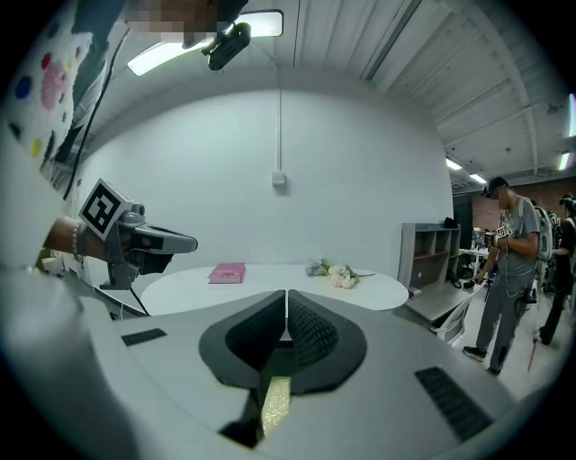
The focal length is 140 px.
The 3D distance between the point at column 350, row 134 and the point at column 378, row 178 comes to 41.4 cm.
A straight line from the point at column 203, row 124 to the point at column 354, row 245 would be 150.2 cm long.
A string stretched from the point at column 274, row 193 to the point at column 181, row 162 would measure 78.5 cm.
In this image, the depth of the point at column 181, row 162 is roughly 82.2 cm.
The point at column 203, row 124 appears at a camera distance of 82.1 cm.
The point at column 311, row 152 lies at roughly 88.7 cm from the camera.
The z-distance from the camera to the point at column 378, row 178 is 92.6 cm.
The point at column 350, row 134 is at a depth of 89.9 cm.
